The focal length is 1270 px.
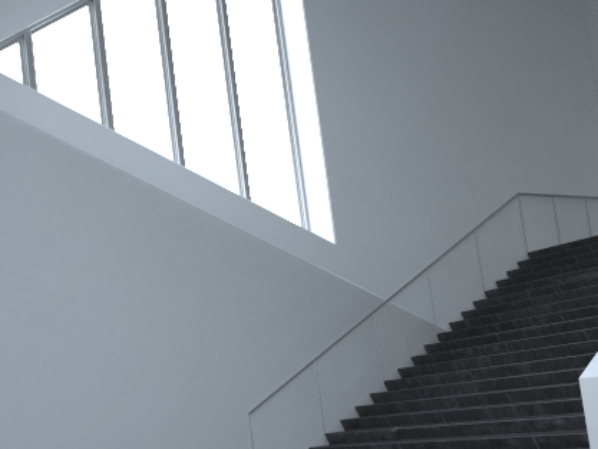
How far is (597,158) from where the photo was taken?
86.2 feet

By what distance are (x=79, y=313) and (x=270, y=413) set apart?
11.7ft

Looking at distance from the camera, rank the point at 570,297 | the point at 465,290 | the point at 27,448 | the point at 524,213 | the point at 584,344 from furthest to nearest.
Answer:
the point at 524,213, the point at 465,290, the point at 570,297, the point at 584,344, the point at 27,448

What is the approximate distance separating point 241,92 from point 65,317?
5.60 metres

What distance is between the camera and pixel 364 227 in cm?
2068

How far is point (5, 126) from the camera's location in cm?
1593

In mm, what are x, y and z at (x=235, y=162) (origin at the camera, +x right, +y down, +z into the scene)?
(-979, -952, 19641)

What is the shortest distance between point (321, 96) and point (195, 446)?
6289 millimetres

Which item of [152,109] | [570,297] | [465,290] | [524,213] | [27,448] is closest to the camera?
[27,448]

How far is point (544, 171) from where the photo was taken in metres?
24.8

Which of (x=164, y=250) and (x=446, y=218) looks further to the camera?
(x=446, y=218)

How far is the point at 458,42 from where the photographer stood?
23.6m

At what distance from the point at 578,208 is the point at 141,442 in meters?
12.0

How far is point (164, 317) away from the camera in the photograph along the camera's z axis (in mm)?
17247

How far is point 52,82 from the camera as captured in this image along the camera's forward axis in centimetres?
1739

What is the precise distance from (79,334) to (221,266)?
2796 millimetres

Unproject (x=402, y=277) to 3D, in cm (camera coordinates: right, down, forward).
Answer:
(167, 87, 2110)

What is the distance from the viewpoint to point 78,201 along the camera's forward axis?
54.3 feet

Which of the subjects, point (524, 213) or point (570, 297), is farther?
point (524, 213)

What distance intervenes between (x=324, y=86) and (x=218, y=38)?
194cm

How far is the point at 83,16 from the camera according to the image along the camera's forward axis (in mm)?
18028

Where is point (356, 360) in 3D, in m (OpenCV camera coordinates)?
(0.87, 2.11, 19.92)
